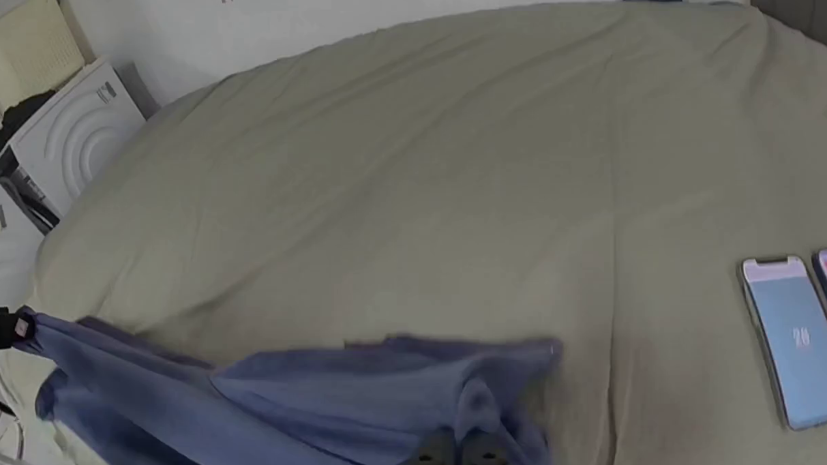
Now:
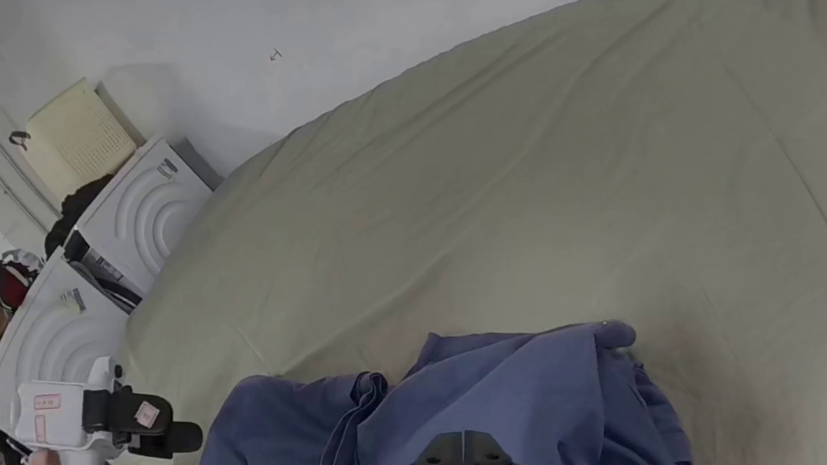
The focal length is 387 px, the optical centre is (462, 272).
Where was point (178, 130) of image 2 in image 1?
[126, 53]
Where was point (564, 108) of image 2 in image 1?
[428, 131]
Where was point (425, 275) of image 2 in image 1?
[240, 280]
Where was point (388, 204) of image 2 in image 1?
[247, 194]
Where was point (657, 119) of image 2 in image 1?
[502, 167]
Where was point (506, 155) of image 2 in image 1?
[352, 171]
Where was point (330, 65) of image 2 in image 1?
[277, 18]
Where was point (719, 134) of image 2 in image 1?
[554, 201]
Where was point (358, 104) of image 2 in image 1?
[287, 66]
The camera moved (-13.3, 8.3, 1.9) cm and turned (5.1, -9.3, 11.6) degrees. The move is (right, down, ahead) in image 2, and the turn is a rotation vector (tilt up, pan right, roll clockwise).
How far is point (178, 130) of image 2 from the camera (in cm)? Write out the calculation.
Same point in image 1: (126, 53)
Lens distortion: too large to triangulate
Depth ≈ 133.1 cm
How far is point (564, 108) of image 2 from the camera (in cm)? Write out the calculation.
Same point in image 1: (428, 131)
Lens distortion: too large to triangulate
Depth ≈ 47.4 cm
